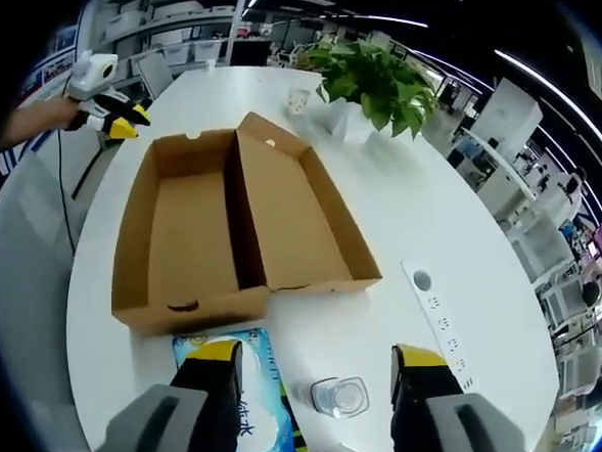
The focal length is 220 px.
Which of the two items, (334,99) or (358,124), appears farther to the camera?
(358,124)

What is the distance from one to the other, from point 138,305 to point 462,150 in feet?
14.45

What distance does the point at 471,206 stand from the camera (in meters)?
0.57

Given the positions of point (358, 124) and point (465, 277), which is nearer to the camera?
point (465, 277)

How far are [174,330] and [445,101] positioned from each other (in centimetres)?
659.3

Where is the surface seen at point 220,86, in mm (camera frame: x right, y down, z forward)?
(-368, -626, 767)

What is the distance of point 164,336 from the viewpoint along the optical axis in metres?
0.19

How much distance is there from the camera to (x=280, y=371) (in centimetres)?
20.2

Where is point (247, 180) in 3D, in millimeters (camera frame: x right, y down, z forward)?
(-65, -56, 255)

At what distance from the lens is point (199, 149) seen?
0.34 m

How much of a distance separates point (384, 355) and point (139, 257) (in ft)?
1.12

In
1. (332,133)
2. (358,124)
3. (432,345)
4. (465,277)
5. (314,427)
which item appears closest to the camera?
(314,427)

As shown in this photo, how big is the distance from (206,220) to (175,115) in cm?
48.6

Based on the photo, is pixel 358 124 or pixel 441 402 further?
pixel 358 124

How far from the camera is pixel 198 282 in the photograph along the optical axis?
0.25m

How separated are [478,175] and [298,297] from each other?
14.130 feet

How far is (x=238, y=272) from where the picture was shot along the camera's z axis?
269mm

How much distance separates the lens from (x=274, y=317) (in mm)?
244

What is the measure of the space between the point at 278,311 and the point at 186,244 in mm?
159

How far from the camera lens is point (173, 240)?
275mm

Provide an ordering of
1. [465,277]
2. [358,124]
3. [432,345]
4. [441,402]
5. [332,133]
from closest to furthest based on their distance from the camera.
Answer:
[441,402], [432,345], [465,277], [358,124], [332,133]

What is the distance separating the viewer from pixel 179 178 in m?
0.35

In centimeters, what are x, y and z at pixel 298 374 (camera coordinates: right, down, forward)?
(-0.5, 16.8, 20.3)
